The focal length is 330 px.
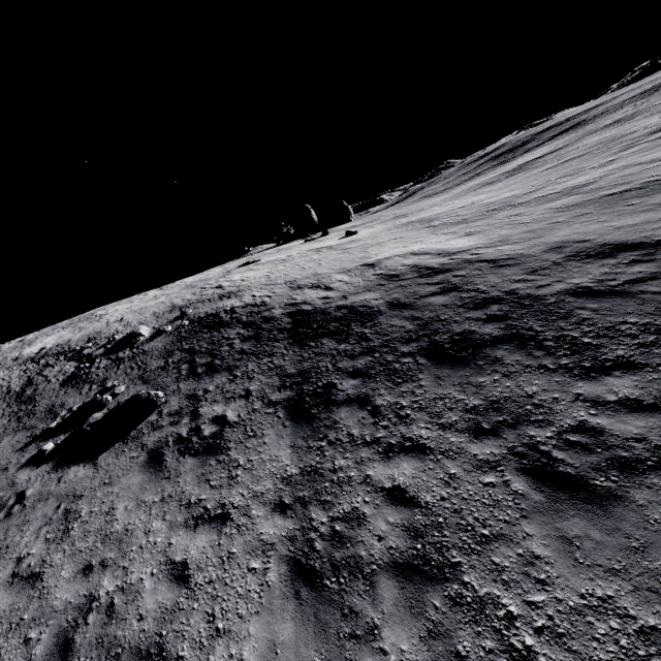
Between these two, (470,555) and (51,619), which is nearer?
(470,555)

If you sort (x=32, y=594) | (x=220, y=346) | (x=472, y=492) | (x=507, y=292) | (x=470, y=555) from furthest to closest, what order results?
(x=220, y=346) → (x=507, y=292) → (x=32, y=594) → (x=472, y=492) → (x=470, y=555)

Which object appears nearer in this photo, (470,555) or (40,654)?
(470,555)

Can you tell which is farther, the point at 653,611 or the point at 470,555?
the point at 470,555

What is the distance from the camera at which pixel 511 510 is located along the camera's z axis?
478 centimetres

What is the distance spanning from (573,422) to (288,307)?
12.6 metres

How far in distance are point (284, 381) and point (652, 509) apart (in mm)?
8426

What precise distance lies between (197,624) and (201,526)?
5.84 feet

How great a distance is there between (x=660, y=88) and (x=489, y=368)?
227ft

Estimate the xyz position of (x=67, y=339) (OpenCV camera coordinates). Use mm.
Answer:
(-18379, 614, 23109)

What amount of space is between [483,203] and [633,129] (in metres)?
18.3

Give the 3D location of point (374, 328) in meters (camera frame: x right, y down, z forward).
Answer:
(1.53, -0.05, 11.49)

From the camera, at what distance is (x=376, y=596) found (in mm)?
4516

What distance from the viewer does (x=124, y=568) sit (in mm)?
6324

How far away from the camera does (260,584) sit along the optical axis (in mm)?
5254

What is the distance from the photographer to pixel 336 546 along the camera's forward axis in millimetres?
5336

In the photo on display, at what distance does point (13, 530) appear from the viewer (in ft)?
27.1

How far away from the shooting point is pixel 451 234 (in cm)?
1938

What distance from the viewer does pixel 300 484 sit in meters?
6.75

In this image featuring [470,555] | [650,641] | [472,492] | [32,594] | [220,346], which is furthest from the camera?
[220,346]

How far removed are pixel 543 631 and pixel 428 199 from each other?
66.7 m

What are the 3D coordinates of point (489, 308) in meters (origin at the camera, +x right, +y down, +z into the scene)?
(4.70, -0.66, 9.80)

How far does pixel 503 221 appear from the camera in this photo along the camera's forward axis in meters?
17.8
